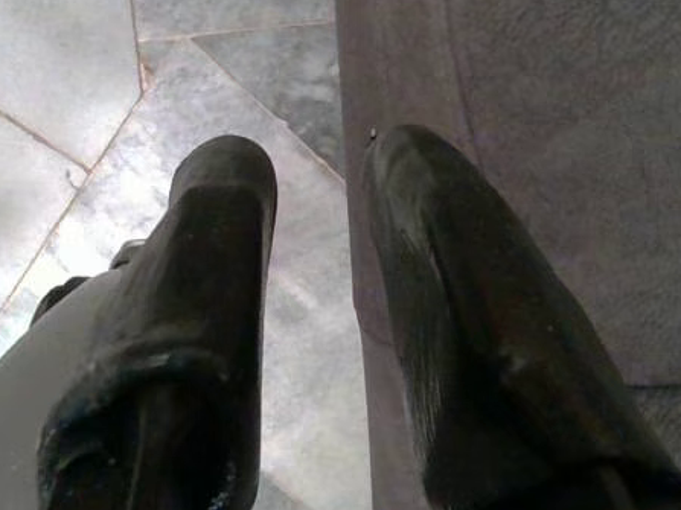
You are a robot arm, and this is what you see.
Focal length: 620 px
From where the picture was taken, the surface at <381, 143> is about 9.7 centimetres away.
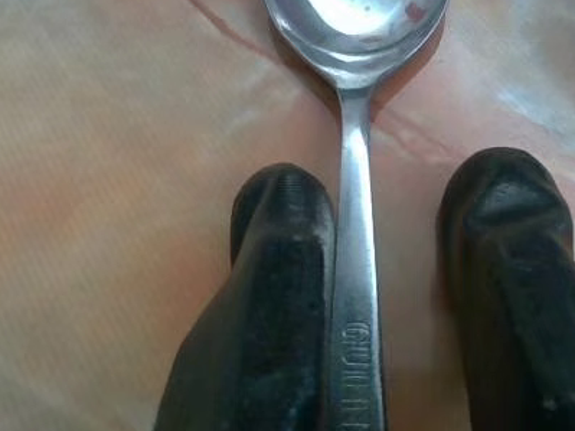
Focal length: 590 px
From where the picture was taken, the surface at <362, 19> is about 11.5 centimetres away.
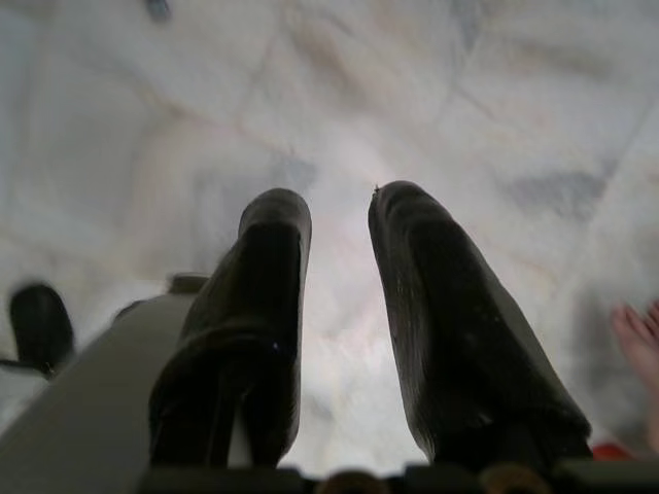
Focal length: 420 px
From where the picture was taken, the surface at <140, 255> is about 60.5 centimetres away.
